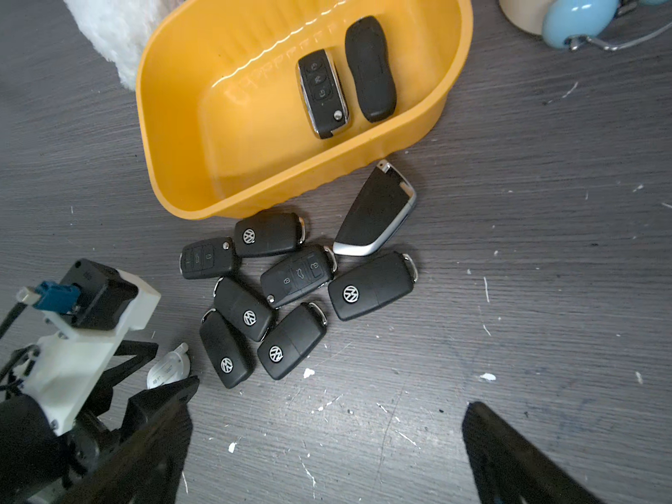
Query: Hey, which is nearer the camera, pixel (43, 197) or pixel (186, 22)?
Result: pixel (186, 22)
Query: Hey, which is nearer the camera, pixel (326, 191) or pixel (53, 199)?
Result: pixel (326, 191)
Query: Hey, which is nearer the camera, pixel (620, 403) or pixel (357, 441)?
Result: pixel (620, 403)
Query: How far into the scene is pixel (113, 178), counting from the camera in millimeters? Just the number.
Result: 360
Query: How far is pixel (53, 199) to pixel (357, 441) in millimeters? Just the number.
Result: 505
